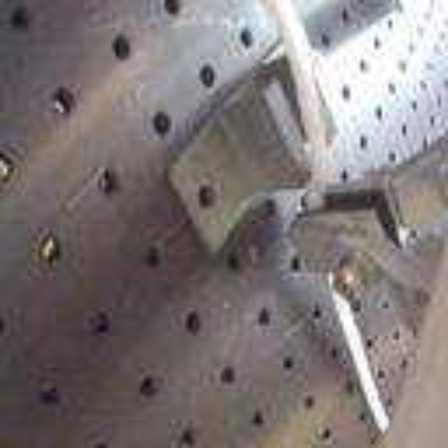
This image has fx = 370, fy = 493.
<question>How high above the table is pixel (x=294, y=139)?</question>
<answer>2.9cm.</answer>
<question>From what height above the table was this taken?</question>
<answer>11.5cm.</answer>
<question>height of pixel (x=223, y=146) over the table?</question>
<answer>0.0cm.</answer>
